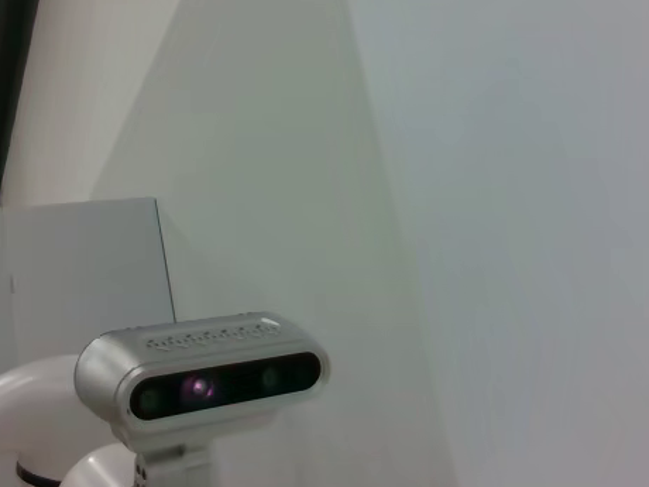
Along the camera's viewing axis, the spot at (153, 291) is 1.722 m out.
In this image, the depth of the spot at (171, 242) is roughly 1.702 m.
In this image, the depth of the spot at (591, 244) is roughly 0.620 m.
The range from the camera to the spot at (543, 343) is 0.688 m.
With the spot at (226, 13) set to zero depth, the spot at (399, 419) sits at -0.447 m.
